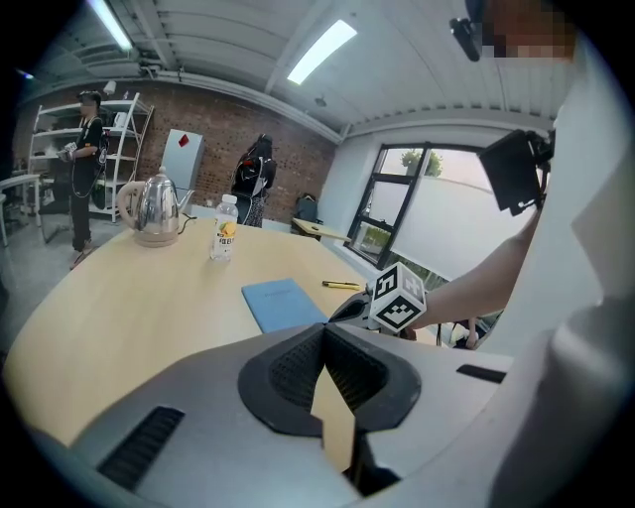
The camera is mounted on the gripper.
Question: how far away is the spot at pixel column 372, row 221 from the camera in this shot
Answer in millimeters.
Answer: about 2626 millimeters

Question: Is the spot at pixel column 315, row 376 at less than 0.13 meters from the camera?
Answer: yep

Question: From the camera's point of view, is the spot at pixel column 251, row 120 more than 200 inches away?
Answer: nope

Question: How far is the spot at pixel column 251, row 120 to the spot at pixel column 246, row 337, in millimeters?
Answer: about 3466 millimeters

